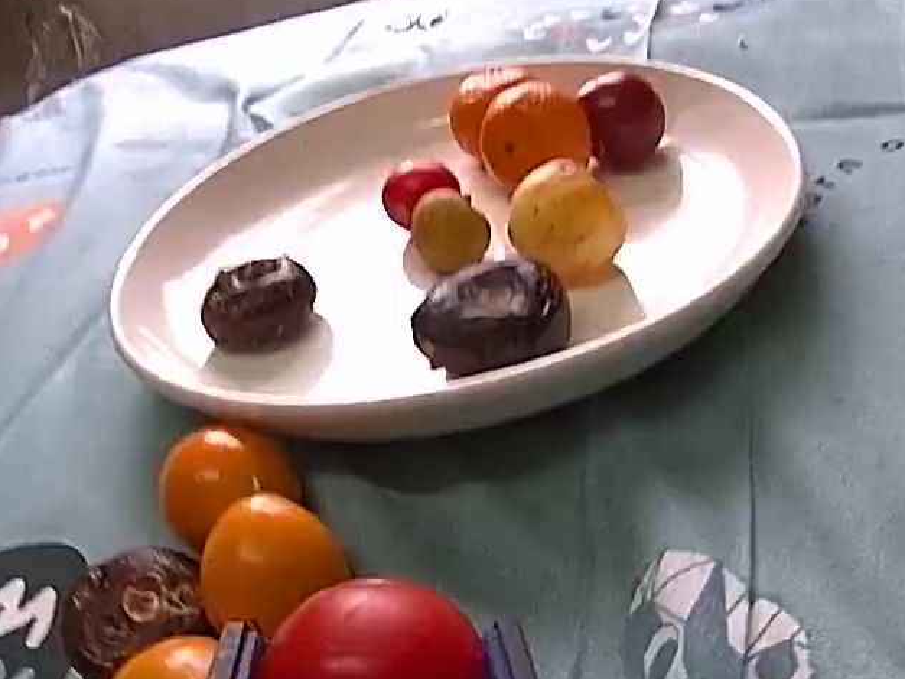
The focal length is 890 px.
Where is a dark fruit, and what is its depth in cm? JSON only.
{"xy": [498, 312], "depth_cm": 24.9}
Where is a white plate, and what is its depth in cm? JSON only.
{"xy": [715, 208], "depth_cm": 29.4}
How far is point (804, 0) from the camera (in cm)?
41.4
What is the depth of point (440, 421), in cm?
22.7
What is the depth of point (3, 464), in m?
0.315
